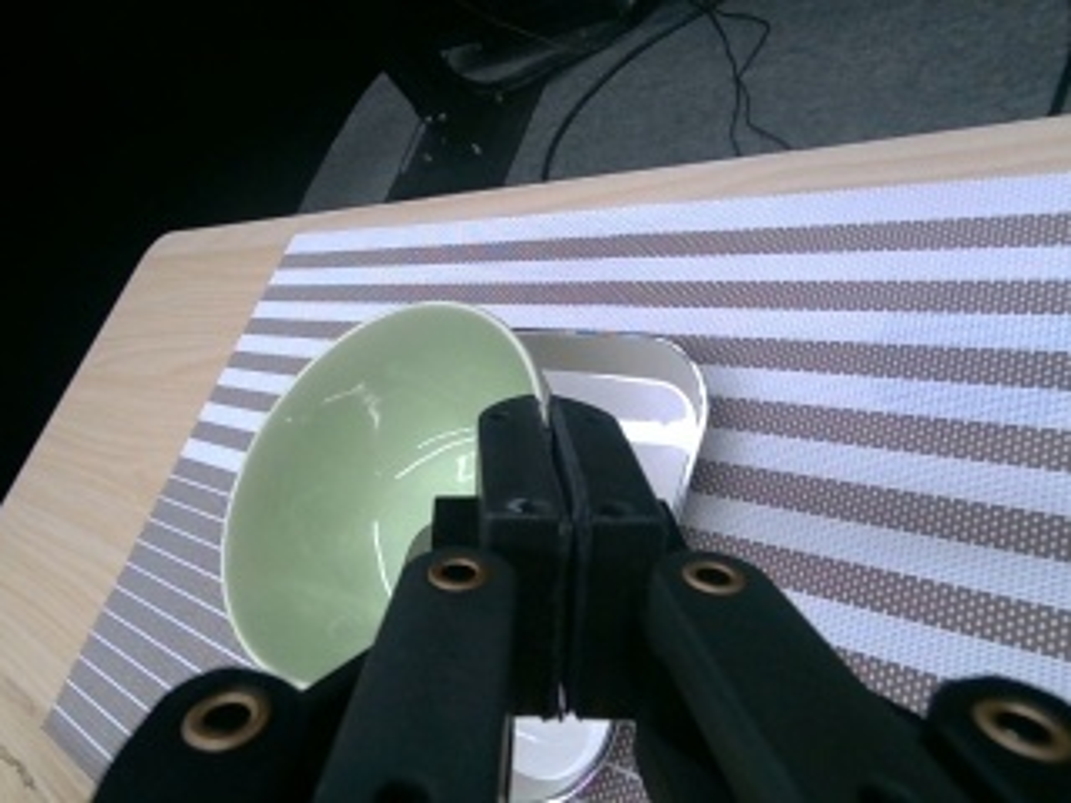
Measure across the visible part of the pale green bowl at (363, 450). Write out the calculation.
True size ≈ 12.1 cm
Edges: (242, 636), (475, 309)
Apparent size = sqrt((475 - 242)^2 + (636 - 309)^2) = 402 px
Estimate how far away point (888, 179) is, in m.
0.243
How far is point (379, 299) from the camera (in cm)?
37.4
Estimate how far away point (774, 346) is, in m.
0.239
